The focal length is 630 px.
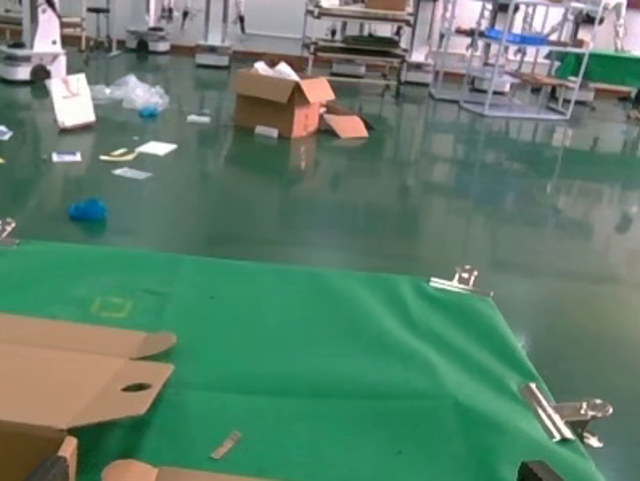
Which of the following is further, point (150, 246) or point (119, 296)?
point (150, 246)

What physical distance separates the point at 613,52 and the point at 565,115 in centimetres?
68.8

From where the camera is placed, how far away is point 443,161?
4.393 meters

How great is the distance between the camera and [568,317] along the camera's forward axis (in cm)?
251.8

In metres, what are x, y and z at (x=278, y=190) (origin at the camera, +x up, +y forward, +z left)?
(0.270, 3.397, 0.225)

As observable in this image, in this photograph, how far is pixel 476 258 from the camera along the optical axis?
9.591 feet

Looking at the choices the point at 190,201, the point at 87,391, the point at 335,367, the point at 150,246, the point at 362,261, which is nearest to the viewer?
the point at 87,391

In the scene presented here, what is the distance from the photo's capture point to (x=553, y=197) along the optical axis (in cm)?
394.4

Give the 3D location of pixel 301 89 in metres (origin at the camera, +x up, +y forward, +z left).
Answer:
(1.025, 4.240, 0.128)

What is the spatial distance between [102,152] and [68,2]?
4.128m

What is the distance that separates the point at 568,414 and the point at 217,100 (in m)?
5.035

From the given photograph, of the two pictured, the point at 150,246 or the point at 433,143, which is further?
the point at 433,143

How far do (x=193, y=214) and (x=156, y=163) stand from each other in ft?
2.699

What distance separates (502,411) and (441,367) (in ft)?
0.247

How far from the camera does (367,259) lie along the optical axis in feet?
8.959

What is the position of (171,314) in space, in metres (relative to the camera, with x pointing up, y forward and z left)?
(-0.079, 0.665, 0.159)

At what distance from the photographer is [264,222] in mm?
2945

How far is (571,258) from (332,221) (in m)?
1.129

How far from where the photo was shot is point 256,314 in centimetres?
69.1

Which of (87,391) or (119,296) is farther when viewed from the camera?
(119,296)

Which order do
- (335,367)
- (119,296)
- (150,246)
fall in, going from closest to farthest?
(335,367) < (119,296) < (150,246)

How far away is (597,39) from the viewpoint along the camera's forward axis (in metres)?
6.656

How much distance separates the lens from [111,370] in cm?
53.9
